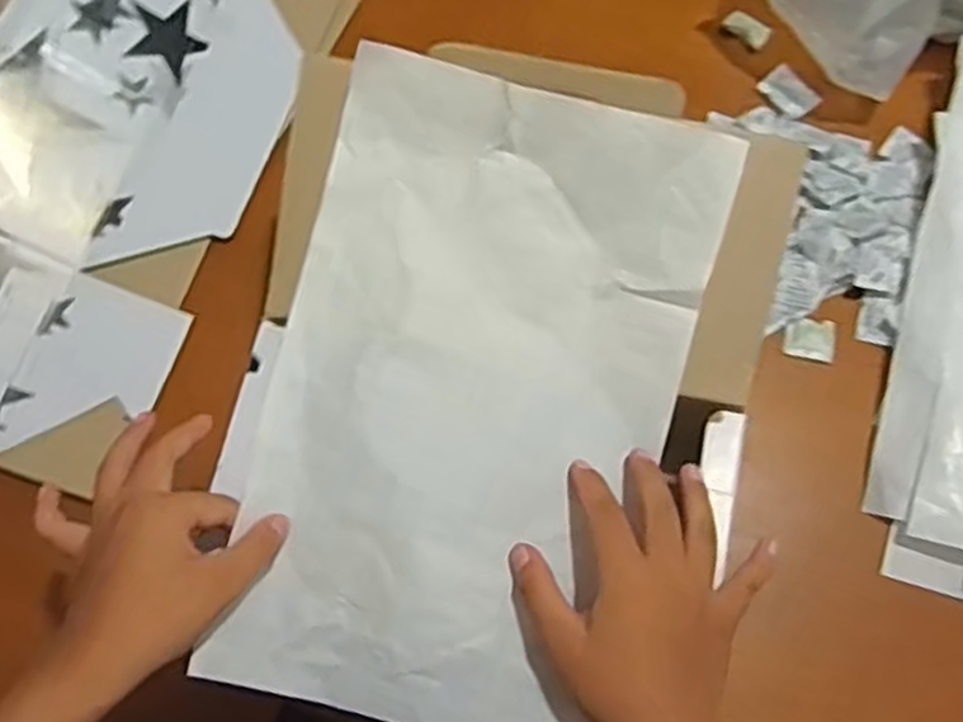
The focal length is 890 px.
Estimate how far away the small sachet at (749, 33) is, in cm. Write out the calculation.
Edge pixels: (726, 15), (766, 43)
Real span ≈ 3.8 cm
Apparent span = √((766 - 726)² + (43 - 15)²) = 49 px
Distance from the camera = focal length × real span / apparent span = 890 × 3.8 / 49 = 69.0 cm
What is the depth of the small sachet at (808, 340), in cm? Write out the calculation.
Edge pixels: (782, 340), (835, 340)
Real span ≈ 3.7 cm
Apparent span = 835 - 782 = 53 px
Distance from the camera = focal length × real span / apparent span = 890 × 3.7 / 53 = 62.1 cm
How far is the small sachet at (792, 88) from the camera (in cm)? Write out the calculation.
Edge pixels: (768, 73), (809, 113)
Real span ≈ 4.3 cm
Apparent span = √((809 - 768)² + (113 - 73)²) = 57 px
Distance from the camera = focal length × real span / apparent span = 890 × 4.3 / 57 = 67.1 cm
